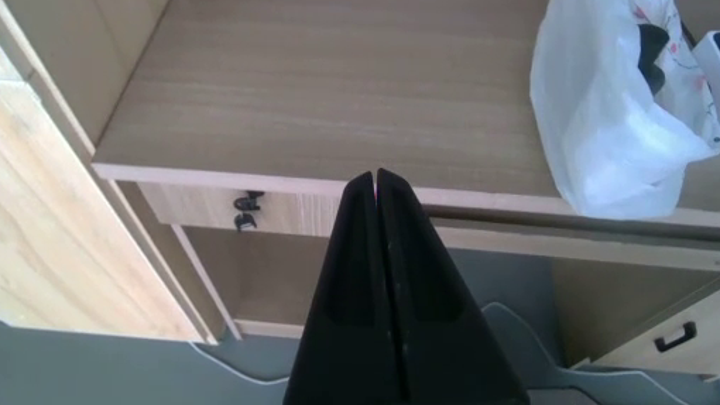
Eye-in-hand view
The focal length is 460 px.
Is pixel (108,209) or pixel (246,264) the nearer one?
pixel (108,209)
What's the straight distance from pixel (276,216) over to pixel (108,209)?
8.6 inches
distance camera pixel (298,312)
41.2 inches
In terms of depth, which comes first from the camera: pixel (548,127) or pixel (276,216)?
pixel (548,127)
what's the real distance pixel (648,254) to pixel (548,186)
8.5 inches
